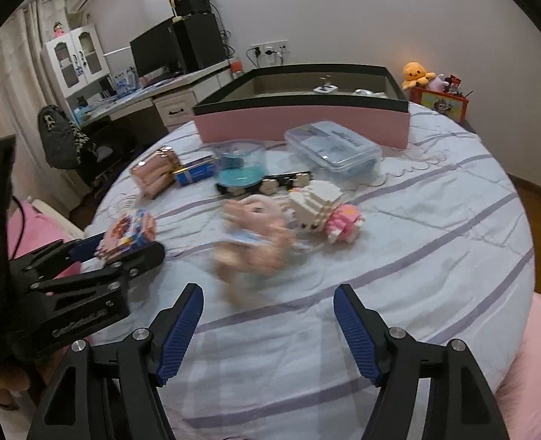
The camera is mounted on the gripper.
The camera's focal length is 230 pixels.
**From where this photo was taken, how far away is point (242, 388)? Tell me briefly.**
The distance between the lens and point (242, 388) is 95 mm.

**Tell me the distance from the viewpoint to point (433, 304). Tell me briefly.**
The distance from the camera to point (433, 304) is 105 mm.

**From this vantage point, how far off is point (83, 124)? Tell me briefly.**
In this image, the depth of point (83, 124) is roughly 1402 mm.

